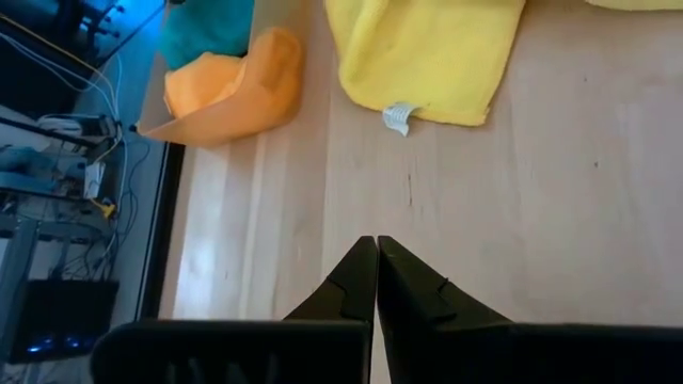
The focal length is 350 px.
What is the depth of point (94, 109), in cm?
331.4
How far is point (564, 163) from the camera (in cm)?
18.1
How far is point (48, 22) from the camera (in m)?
3.232
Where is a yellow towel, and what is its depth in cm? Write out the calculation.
Position in the image: (428, 54)
Edge pixels: (338, 63), (506, 63)
Span in the image = 506 - 338 = 168 px
Actual span ≈ 12.4 cm
Distance = focal length * actual span / span in the image = 350 * 12.4 / 168 = 25.8 cm
